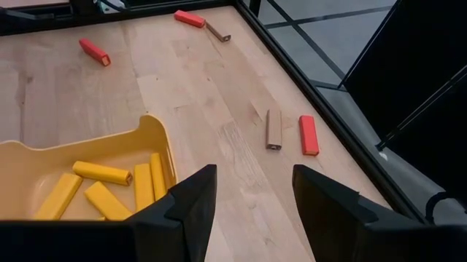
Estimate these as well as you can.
### The yellow tray seen at 33,167 is the target. Which way does the red block seen at 310,149 have to move in the image to reach it, right or left?
1. left
2. right
1. left

### Choose right or left: which side of the yellow block seen at 54,206 is the red block seen at 310,149 on in the image?
1. left
2. right
2. right

### Determine whether a 20 centimeters forward translation of the gripper moves the fingertips beyond the point level with the yellow block seen at 54,206.
1. No
2. Yes
2. Yes

### With respect to the image's vertical axis, is the red block seen at 310,149 displaced down or up from the yellow block seen at 54,206?
1. up
2. down
1. up

